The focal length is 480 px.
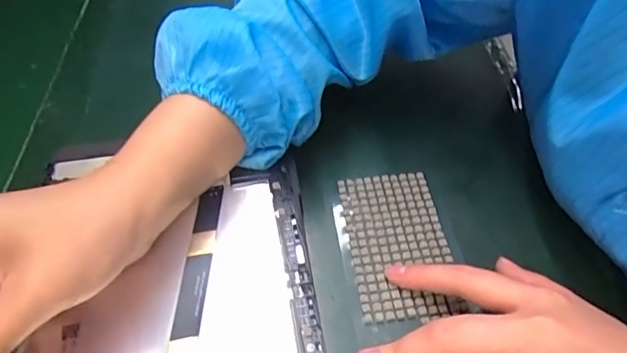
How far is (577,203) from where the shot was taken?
9.73 inches

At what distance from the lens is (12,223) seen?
7.51 inches

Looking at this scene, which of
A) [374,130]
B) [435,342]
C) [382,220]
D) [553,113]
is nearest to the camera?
[435,342]

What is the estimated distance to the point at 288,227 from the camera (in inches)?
10.58

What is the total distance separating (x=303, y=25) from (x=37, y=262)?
19.2 cm

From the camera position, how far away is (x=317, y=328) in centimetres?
23.0

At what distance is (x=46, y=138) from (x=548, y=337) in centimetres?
37.1

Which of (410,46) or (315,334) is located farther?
(410,46)

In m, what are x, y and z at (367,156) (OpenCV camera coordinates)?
(0.038, -0.014, 0.336)

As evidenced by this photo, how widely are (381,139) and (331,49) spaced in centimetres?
7.8

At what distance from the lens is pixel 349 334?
9.90 inches

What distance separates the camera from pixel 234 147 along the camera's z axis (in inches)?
10.80

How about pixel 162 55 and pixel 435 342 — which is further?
pixel 162 55

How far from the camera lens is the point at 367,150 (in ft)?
1.111

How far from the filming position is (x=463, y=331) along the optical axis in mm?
215

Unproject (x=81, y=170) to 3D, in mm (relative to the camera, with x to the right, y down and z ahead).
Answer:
(-151, -4, 310)

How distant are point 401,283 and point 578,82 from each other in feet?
0.443

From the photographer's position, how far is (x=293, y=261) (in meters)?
0.254

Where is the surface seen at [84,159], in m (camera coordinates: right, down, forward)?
(-0.149, -0.011, 0.310)

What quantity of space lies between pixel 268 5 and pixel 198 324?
185 mm

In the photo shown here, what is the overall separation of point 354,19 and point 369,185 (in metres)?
0.109

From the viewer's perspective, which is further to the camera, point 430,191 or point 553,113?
point 430,191

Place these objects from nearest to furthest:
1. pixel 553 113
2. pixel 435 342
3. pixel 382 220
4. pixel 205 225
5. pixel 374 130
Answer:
pixel 435 342
pixel 553 113
pixel 205 225
pixel 382 220
pixel 374 130
